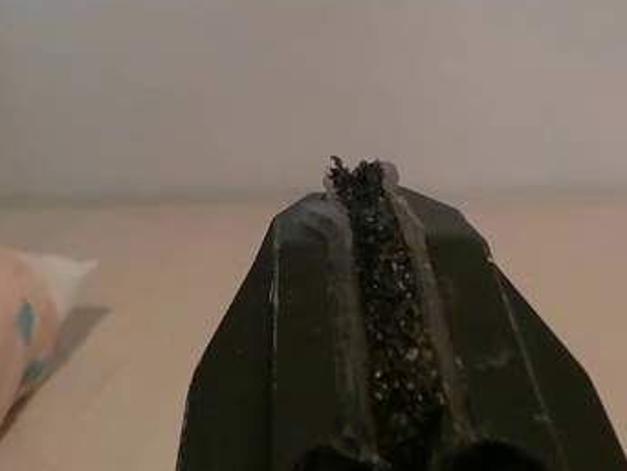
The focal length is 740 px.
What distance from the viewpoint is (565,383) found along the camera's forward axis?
69mm

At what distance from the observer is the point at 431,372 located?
0.068 m

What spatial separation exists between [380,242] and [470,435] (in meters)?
0.025

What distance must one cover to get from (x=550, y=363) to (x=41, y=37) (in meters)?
0.902

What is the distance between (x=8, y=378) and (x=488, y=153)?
1.797ft

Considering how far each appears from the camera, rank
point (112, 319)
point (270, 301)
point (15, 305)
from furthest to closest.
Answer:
point (112, 319) > point (15, 305) > point (270, 301)

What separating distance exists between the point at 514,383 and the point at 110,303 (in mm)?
765

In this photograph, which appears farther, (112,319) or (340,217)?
(112,319)

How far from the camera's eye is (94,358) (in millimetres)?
736

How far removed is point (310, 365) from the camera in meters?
0.067

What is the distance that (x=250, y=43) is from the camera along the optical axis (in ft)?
2.710

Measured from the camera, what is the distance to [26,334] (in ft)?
2.141

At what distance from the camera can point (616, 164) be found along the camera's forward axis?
0.834 meters

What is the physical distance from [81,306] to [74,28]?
1.074ft

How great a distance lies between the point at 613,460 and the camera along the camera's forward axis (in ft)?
0.212

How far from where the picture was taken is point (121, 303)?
0.792 meters

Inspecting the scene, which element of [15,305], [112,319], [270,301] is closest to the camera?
[270,301]

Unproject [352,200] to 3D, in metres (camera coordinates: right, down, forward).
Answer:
(0.005, -0.004, 0.089)

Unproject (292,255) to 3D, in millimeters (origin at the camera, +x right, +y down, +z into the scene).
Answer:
(-2, 2, 79)

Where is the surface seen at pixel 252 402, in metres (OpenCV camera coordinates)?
(-0.005, 0.014, 0.066)

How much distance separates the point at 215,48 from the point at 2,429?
450 mm
